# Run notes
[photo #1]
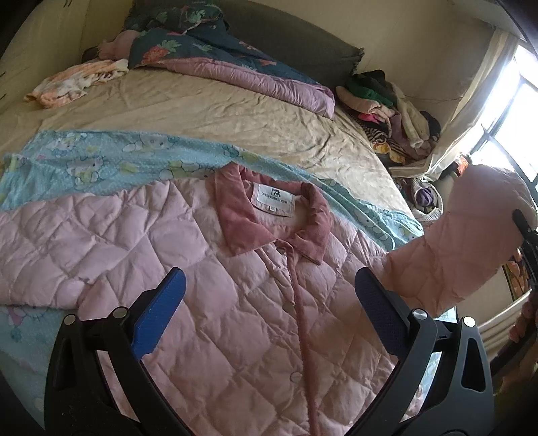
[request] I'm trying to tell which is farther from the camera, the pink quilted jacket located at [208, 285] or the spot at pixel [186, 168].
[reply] spot at pixel [186, 168]
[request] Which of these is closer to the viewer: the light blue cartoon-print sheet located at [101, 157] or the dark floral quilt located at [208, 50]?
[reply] light blue cartoon-print sheet
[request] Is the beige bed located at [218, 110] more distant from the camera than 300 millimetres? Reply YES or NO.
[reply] YES
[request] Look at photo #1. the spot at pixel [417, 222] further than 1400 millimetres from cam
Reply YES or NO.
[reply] NO
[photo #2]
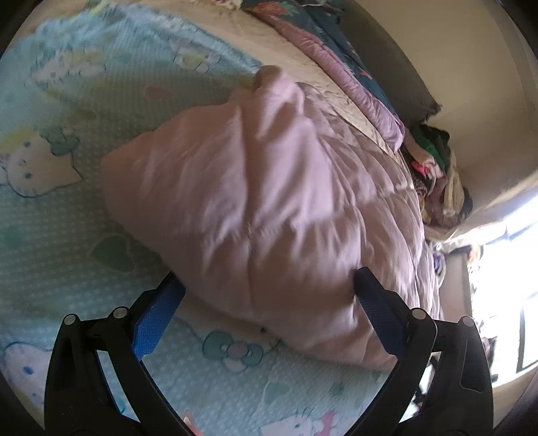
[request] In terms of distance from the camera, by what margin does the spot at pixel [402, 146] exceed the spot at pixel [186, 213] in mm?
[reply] 1379
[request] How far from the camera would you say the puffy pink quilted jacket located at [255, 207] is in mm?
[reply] 88
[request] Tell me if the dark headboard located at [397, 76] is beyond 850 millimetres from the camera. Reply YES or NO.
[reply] YES
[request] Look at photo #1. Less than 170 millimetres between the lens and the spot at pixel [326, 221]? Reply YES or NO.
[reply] NO
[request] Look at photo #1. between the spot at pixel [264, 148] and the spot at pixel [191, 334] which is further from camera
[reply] spot at pixel [264, 148]
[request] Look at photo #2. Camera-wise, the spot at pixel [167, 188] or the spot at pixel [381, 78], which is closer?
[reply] spot at pixel [167, 188]
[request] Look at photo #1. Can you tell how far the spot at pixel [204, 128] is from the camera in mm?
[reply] 521
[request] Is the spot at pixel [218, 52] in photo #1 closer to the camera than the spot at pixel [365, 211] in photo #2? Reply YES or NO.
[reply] NO
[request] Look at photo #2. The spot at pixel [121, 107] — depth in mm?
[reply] 128
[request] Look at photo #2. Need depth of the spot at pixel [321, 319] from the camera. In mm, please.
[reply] 97
